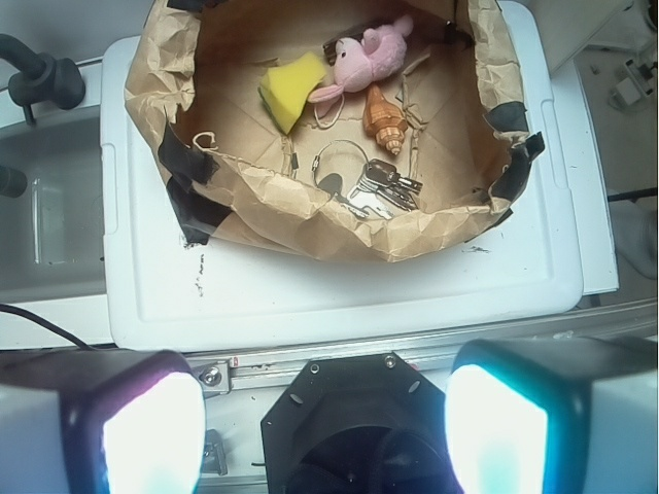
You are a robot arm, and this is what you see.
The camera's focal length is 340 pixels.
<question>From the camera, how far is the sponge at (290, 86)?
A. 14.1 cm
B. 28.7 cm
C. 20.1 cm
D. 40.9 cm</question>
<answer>B</answer>
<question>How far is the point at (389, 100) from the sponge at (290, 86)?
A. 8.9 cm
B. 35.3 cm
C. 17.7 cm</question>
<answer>A</answer>
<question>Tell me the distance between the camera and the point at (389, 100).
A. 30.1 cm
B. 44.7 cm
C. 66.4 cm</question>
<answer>A</answer>
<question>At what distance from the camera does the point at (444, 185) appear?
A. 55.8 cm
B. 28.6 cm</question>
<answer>B</answer>
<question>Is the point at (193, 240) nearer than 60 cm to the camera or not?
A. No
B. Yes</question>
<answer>B</answer>
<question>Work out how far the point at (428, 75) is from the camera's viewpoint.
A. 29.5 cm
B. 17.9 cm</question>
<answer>A</answer>
